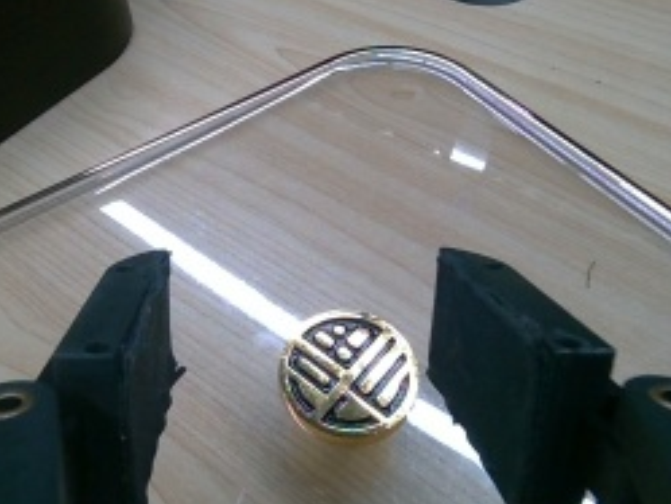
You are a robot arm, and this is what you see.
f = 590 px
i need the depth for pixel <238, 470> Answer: 6.0 inches
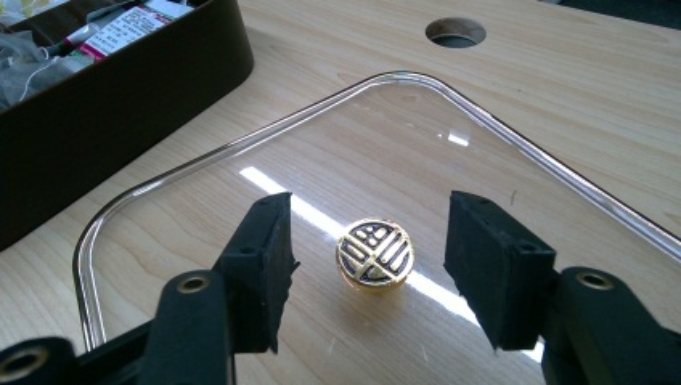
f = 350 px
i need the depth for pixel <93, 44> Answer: 9.0 inches
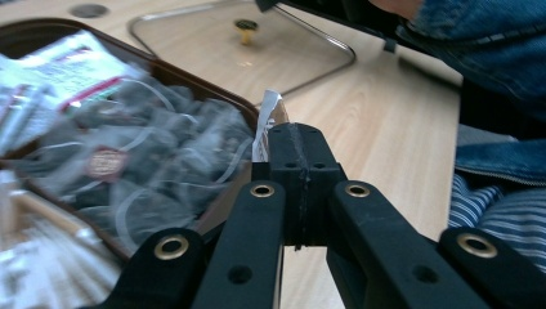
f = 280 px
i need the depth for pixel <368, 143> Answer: 11.4 inches
